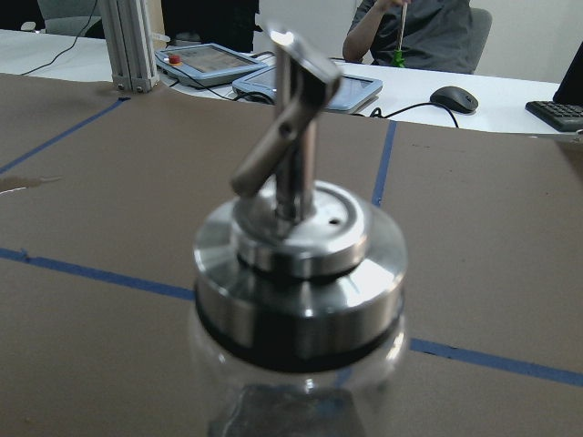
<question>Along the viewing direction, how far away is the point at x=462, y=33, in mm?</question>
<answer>1572 mm</answer>
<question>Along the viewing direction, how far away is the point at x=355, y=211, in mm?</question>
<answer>104 mm</answer>
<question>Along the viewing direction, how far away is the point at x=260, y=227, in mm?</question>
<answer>96 mm</answer>
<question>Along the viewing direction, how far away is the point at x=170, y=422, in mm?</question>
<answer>232 mm</answer>
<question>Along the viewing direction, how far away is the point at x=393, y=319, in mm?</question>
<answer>102 mm</answer>
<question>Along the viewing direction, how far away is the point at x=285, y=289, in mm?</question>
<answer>93 mm</answer>
